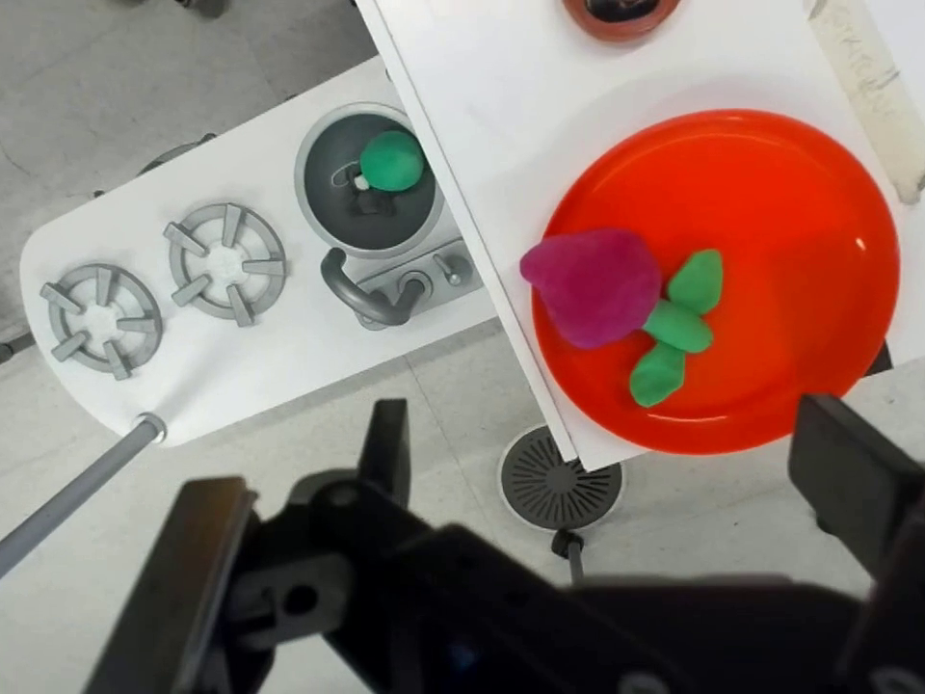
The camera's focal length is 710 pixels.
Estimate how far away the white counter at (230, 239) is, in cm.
79.5
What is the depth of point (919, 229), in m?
0.366
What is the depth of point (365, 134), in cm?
76.7
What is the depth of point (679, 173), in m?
0.365
